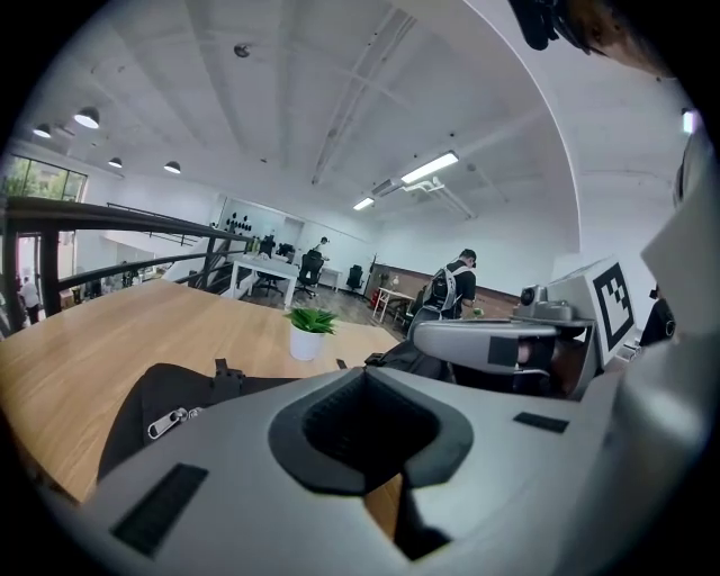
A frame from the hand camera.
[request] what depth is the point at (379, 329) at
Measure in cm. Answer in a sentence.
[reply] Measured from the camera, the point at (379, 329) is 94 centimetres away.
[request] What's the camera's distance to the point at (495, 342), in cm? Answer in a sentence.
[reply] The distance from the camera to the point at (495, 342) is 8 centimetres.
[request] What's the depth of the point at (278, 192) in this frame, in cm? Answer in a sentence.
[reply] Looking through the camera, the point at (278, 192) is about 480 centimetres away.
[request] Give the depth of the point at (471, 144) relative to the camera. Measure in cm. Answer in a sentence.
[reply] The z-distance from the camera to the point at (471, 144) is 173 centimetres.
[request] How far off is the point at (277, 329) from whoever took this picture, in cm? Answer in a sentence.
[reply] From the look of it, the point at (277, 329) is 56 centimetres from the camera.
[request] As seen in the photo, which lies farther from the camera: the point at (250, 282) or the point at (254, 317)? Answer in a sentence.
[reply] Of the point at (250, 282) and the point at (254, 317), the more distant from the viewpoint is the point at (250, 282).
